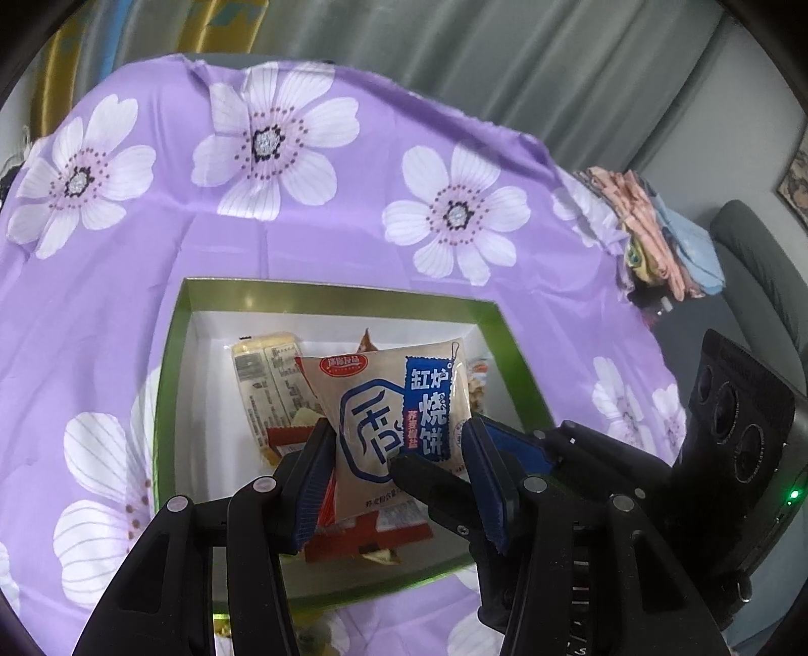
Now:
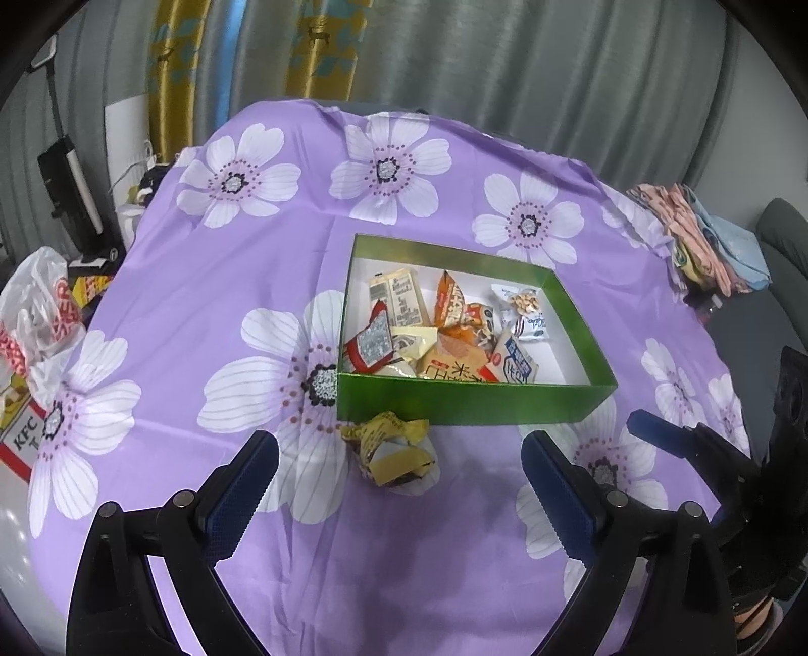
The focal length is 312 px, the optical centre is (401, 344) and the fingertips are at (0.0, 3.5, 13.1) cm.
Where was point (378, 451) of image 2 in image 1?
out of view
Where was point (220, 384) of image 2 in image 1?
[67, 542]
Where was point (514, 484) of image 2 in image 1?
[443, 626]
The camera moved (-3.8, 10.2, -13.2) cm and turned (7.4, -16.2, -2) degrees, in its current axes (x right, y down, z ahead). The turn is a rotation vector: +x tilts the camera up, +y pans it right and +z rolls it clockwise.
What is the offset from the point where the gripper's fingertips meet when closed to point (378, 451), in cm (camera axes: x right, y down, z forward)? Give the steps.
Match in image 1: out of view, so can't triangulate
Depth ≈ 20.0 cm
Right of the camera ≈ -1.5 cm
Down from the camera ≈ 7.2 cm
Offset = (right, down, depth) − fingertips = (-1.5, 7.2, 20.0) − (0.0, 3.5, 13.1) = (-1.5, 3.7, 6.9) cm
Between the fingers? no
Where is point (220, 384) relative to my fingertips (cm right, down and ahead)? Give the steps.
Match in image 1: (67, 542)
Lens distortion: too large to triangulate
Depth ≈ 25.0 cm
Right of the camera ≈ -16.6 cm
Down from the camera ≈ 3.7 cm
Offset = (right, down, depth) − fingertips = (-16.6, 3.7, 25.0) − (0.0, 3.5, 13.1) = (-16.6, 0.2, 11.9) cm
Between the fingers? no
